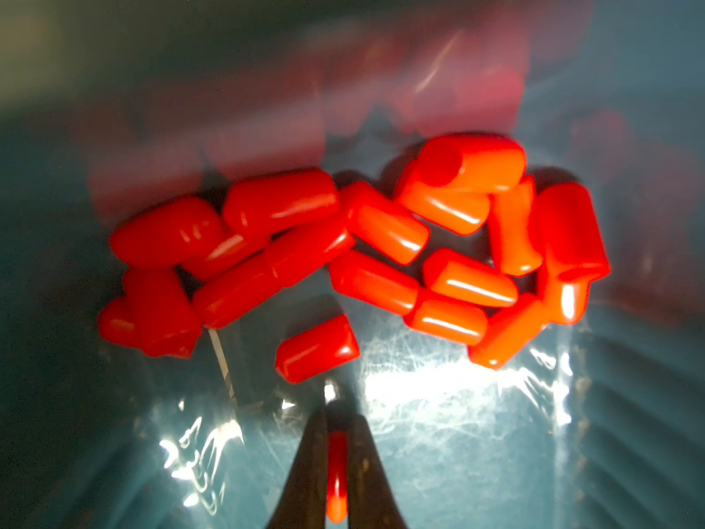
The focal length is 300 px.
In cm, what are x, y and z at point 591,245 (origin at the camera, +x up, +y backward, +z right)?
(0.4, -6.7, 5.3)

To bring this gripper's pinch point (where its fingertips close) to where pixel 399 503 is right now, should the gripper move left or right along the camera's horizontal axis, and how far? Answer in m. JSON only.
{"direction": "right", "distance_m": 0.022}

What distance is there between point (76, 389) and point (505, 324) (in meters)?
0.113

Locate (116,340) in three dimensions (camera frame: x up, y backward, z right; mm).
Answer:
(-18, -72, -60)

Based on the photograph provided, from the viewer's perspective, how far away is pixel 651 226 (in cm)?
6.7

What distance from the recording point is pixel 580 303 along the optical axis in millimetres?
80

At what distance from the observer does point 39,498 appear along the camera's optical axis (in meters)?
0.062

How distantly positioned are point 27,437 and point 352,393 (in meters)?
0.079

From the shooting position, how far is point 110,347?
0.252 feet

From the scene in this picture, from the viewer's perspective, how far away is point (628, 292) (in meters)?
0.077

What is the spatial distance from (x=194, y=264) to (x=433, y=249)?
0.201 ft

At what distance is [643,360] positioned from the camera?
79 millimetres

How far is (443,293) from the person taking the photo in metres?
0.078

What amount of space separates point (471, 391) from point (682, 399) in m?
0.048

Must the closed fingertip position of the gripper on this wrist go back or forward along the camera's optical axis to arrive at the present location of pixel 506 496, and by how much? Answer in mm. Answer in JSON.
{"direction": "forward", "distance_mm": 21}

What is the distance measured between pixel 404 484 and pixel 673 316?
0.303ft

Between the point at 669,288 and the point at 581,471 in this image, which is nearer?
the point at 669,288

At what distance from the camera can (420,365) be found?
9.4 cm

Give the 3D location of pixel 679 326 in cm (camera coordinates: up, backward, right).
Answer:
(-1.3, -6.9, 7.2)

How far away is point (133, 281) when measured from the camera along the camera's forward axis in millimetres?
68

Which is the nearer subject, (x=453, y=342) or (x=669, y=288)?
(x=669, y=288)

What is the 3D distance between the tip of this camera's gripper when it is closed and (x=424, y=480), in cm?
4.1

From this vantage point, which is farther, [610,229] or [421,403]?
[421,403]

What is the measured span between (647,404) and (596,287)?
0.030 m

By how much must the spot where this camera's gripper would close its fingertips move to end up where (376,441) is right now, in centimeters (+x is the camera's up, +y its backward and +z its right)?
(-0.7, -0.6, 1.3)
